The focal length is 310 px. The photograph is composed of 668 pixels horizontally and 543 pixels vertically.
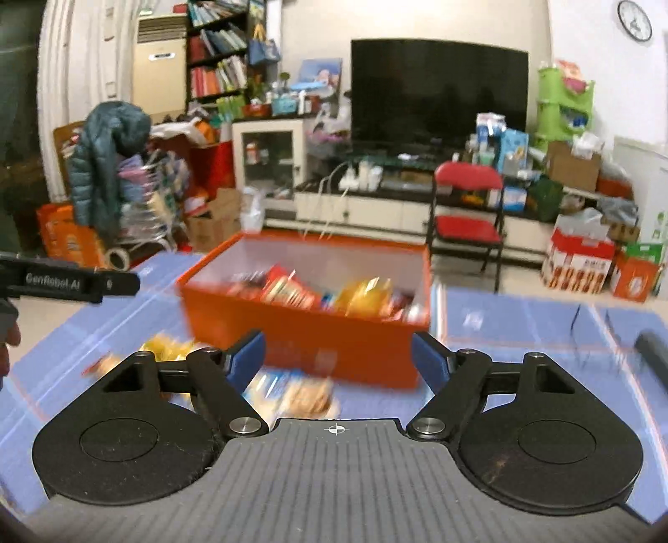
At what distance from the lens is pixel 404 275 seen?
0.439m

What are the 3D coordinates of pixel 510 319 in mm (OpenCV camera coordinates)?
(266, 88, 434)

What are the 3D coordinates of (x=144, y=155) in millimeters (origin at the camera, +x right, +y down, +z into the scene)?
(-997, -544, 1286)

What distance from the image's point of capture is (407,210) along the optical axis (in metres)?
1.482

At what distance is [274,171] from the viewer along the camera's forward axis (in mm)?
1811

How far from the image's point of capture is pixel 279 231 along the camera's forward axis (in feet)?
5.849

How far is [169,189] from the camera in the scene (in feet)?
4.483

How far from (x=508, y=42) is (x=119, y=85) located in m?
2.711

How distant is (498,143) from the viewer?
1.350 m

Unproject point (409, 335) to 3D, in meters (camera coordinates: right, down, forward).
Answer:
(0.064, 0.067, 0.283)

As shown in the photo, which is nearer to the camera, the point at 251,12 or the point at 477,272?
the point at 477,272

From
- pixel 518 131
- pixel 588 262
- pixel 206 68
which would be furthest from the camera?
pixel 206 68

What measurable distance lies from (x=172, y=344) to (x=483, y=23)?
228.0 cm

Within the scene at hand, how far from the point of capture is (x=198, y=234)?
1.514 metres

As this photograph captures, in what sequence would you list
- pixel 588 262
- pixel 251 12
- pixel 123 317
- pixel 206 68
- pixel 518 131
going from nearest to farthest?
pixel 123 317
pixel 588 262
pixel 518 131
pixel 251 12
pixel 206 68

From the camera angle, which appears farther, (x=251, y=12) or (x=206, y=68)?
(x=206, y=68)

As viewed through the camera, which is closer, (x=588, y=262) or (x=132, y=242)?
(x=588, y=262)

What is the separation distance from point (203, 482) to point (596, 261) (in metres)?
1.637

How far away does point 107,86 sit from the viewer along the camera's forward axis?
4.833 feet

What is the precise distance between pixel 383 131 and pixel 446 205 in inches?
23.76

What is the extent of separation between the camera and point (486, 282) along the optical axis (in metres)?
1.310

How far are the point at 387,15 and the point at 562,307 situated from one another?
2075mm

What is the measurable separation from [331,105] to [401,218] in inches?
37.66
